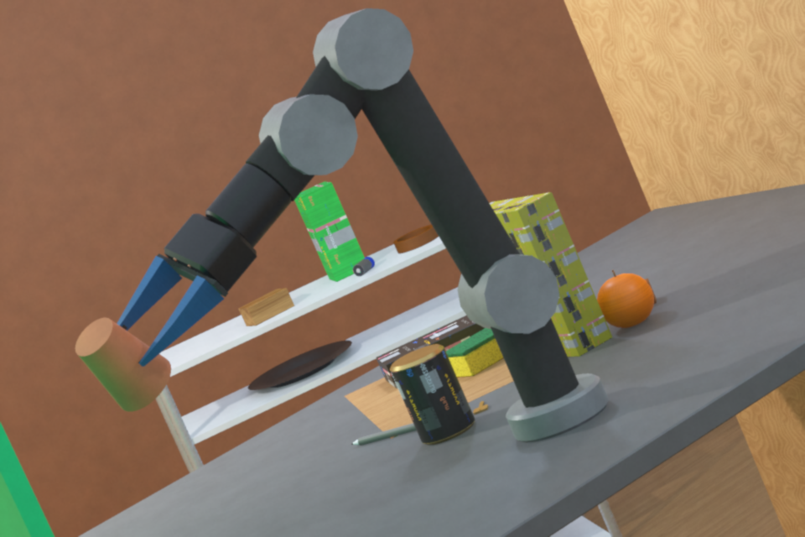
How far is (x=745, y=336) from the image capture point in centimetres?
255.7

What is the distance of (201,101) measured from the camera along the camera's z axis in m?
5.853

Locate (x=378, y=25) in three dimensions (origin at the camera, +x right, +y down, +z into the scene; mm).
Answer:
(-27, -274, 2405)

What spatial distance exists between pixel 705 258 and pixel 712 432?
6.063 feet

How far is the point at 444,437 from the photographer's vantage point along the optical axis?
105.26 inches

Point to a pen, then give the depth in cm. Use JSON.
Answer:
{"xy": [385, 435], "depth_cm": 282.1}

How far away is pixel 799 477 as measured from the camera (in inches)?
142.22

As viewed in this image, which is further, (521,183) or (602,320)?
(521,183)

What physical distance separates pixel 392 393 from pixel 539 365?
0.615 m

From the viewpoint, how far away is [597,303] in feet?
9.288

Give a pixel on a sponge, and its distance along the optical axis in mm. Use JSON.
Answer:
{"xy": [475, 354], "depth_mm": 2967}

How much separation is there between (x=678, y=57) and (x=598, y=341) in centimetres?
73.4

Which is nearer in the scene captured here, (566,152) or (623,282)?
(623,282)

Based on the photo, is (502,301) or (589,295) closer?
(502,301)

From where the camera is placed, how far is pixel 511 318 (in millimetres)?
2463

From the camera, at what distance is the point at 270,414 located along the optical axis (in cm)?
595.5

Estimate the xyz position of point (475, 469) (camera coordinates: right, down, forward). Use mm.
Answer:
(85, 235, 2494)

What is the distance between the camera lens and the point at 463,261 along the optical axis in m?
2.478

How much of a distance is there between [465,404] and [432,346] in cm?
8.6
